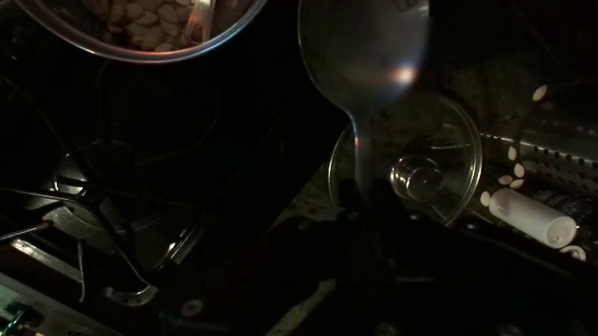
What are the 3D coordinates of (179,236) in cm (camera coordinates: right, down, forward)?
(-13.7, 7.6, 38.6)

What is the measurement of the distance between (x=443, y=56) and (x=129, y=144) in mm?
349

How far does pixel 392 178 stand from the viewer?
397mm

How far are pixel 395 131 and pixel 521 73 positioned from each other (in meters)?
0.170

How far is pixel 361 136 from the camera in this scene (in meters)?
0.170

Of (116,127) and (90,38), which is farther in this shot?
(116,127)

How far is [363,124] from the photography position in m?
0.171

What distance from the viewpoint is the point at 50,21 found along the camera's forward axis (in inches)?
7.95

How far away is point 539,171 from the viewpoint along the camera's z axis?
0.428 metres

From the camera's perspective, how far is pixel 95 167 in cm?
32.7

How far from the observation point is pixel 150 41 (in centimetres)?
28.0

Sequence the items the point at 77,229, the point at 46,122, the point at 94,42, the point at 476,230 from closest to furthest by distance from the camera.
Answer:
1. the point at 476,230
2. the point at 94,42
3. the point at 46,122
4. the point at 77,229

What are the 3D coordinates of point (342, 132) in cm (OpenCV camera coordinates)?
(4.6, -4.2, 38.8)

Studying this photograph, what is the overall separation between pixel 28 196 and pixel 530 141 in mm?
559

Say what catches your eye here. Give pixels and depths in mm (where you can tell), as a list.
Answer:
- glass lid (423, 179)
- silver ladle (362, 65): 176 mm
- white cylinder (527, 214): 394 mm

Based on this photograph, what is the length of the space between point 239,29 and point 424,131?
269 millimetres

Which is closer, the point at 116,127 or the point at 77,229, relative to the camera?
the point at 116,127

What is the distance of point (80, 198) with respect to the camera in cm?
32.7
